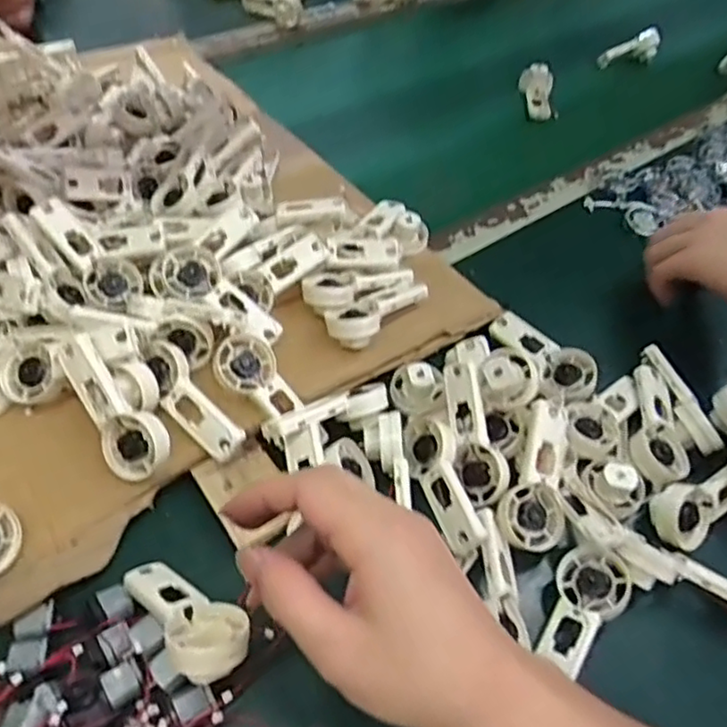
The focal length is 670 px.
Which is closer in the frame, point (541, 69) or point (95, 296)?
point (95, 296)

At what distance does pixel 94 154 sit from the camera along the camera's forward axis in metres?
0.540

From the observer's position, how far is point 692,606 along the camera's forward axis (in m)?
0.419

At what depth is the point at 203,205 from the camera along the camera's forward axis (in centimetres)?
55.5

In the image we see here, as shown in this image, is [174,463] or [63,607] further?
[174,463]

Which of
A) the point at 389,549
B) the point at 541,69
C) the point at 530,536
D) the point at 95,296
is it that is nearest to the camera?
the point at 389,549

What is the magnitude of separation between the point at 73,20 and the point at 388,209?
795mm

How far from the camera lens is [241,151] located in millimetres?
564

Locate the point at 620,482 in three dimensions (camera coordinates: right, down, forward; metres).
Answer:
(0.165, 0.077, 0.429)

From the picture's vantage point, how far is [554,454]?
16.69 inches

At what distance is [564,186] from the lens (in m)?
0.668

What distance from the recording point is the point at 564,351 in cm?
50.0

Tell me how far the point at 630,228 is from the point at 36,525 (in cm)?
54.4

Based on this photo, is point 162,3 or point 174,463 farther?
point 162,3

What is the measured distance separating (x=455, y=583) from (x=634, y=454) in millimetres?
226

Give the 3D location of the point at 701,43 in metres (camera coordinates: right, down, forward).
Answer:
(0.455, -0.431, 0.897)

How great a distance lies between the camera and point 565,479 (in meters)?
0.434

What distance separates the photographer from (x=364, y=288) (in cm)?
50.5

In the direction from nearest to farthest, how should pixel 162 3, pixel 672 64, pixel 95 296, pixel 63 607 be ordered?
pixel 63 607
pixel 95 296
pixel 672 64
pixel 162 3

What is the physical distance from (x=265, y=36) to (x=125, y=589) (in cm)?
72.1

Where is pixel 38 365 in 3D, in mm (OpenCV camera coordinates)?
(-206, 1, 423)

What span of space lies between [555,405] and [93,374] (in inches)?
11.38

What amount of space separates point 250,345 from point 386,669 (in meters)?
0.250
